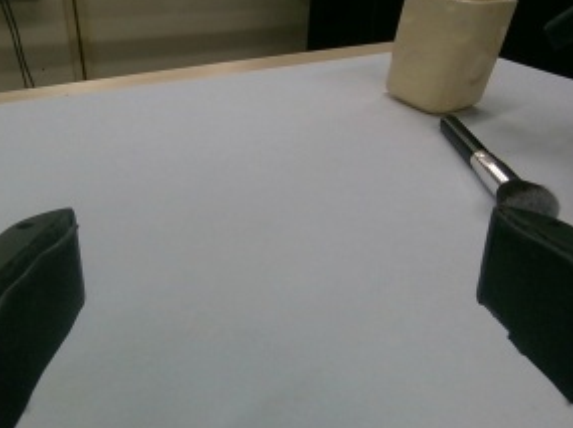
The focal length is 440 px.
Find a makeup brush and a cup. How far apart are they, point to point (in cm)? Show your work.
Makeup brush: at (519, 193), depth ≈ 28.1 cm
Cup: at (451, 29), depth ≈ 39.5 cm
Gap in the image plane ≈ 15.2 cm
Depth gap = 39.5 − 28.1 = 11.4 cm
Straight-line distance = √(gap in the image plane² + depth gap²) = √(15.2² + 11.4²) = 19.0 cm
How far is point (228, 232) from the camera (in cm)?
27.0
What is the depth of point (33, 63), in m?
1.396
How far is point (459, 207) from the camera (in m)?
0.306
